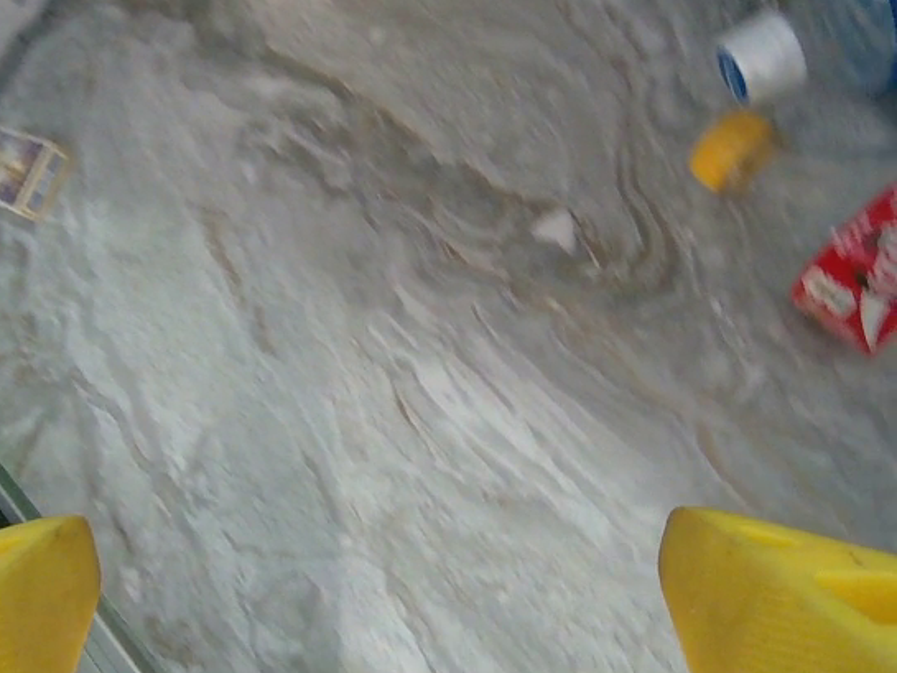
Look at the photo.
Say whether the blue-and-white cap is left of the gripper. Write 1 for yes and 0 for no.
0
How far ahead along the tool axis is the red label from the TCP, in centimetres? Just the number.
11.4
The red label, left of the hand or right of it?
right
